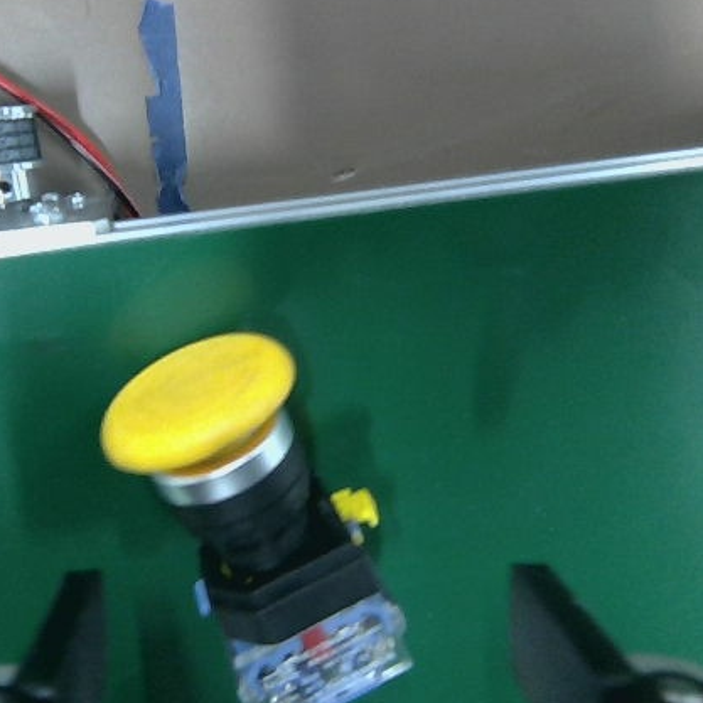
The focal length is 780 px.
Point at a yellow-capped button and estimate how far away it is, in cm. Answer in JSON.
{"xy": [193, 408], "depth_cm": 14.8}
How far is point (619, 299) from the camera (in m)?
0.173
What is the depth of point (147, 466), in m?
0.147
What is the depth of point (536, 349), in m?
0.174
